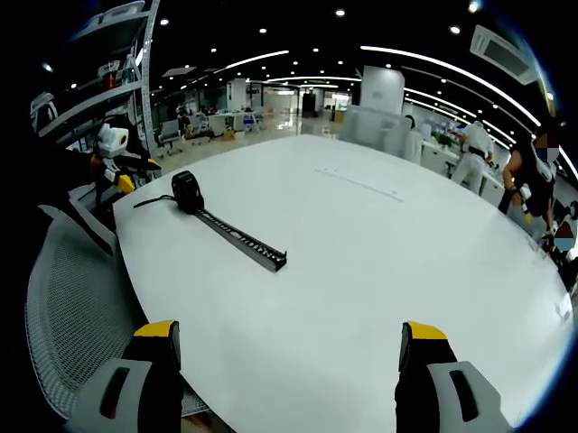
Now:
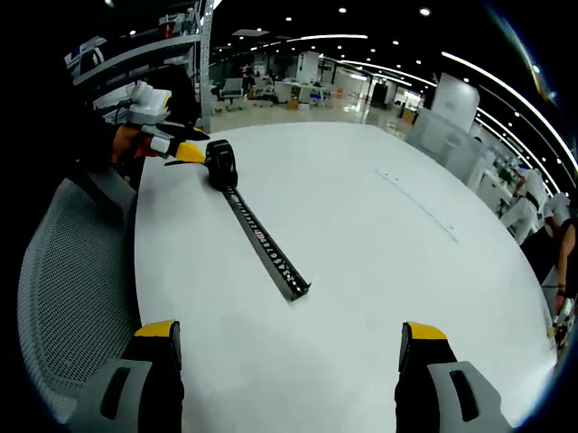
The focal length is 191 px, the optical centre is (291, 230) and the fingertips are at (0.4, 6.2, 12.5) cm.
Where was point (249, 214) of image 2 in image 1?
[221, 223]
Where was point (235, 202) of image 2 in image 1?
[207, 218]
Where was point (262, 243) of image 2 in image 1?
[239, 239]
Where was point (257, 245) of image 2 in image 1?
[237, 243]
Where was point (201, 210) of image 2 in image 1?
[180, 232]
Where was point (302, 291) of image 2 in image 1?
[281, 261]
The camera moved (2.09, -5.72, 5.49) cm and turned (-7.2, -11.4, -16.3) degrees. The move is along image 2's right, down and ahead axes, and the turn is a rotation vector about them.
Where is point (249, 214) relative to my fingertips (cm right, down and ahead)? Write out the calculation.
In image 1: (221, 223)
Lens distortion: small
Without the rotation = (221, 223) rotated by (7.2, 11.4, 16.3) degrees = (268, 186)
Parallax in y = 186 - 214 = -28 px
Pixels from centre = 186 - 230 = -44 px
Depth = (focal length * move down - pixels from centre * move ahead) / parallax = (191 * (-5.72) - (-44) * 5.49) / (-28) = (-1092.52 - (-241.56)) / (-28) = -850.96 / (-28) = 30.4 cm
Right of the camera = (x - centre x) * depth / focal length = (249 - 291) * 30.4 / 191 = -6.7 cm
Down from the camera = (y - centre y) * depth / focal length = (214 - 230) * 30.4 / 191 = -2.5 cm
Offset = (right, down, depth) - fingertips = (-6.7, -2.5, 30.4) - (0.4, 6.2, 12.5) = (-7.1, -8.7, 17.9) cm
Between the fingers? no
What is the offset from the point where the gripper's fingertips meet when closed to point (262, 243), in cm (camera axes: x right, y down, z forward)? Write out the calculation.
In image 1: (239, 239)
Lens distortion: small
Without the rotation = (239, 239) rotated by (7.2, 11.4, 16.3) degrees = (281, 206)
Parallax in y = 206 - 243 = -37 px
Pixels from centre = 206 - 230 = -24 px
Depth = (focal length * move down - pixels from centre * move ahead) / parallax = (191 * (-5.72) - (-24) * 5.49) / (-37) = (-1092.52 - (-131.76)) / (-37) = -960.76 / (-37) = 26.0 cm
Right of the camera = (x - centre x) * depth / focal length = (262 - 291) * 26.0 / 191 = -3.9 cm
Down from the camera = (y - centre y) * depth / focal length = (243 - 230) * 26.0 / 191 = 1.8 cm
Offset = (right, down, depth) - fingertips = (-3.9, 1.8, 26.0) - (0.4, 6.2, 12.5) = (-4.3, -4.4, 13.5) cm
Between the fingers? no
